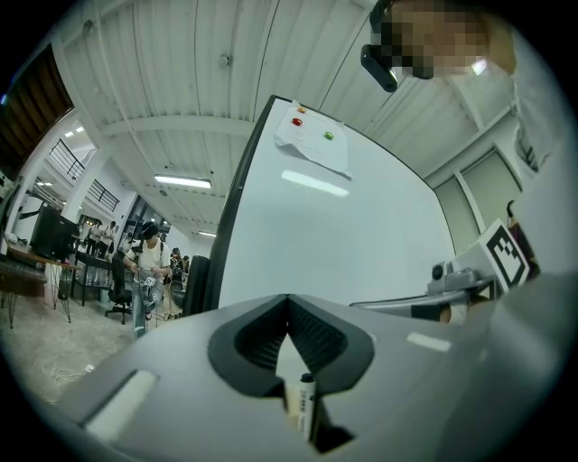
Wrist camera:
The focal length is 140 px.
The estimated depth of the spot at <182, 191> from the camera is 2730 millimeters.
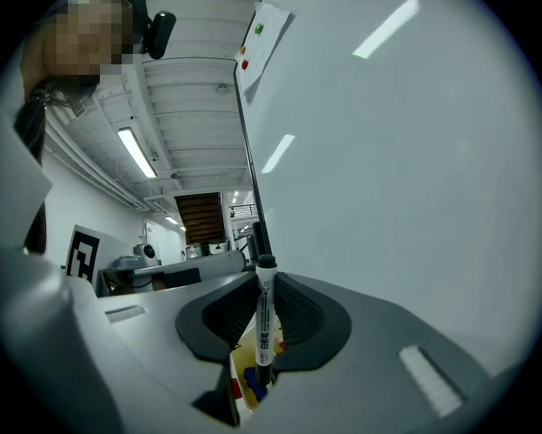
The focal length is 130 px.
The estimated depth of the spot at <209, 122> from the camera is 1530 millimeters.
